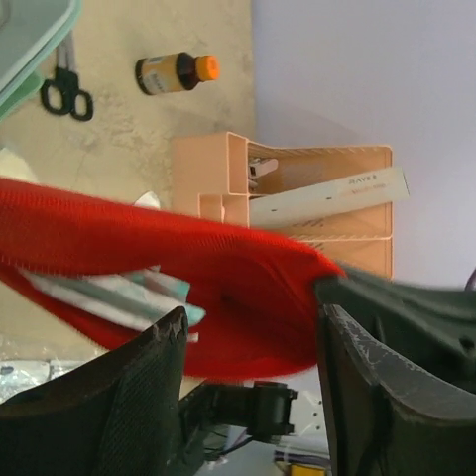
Measured sideways from the fingers, the position of the red fabric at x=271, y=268 is 0.3cm right.
The approach depth from the fingertips to the red fabric is about 3.1cm.
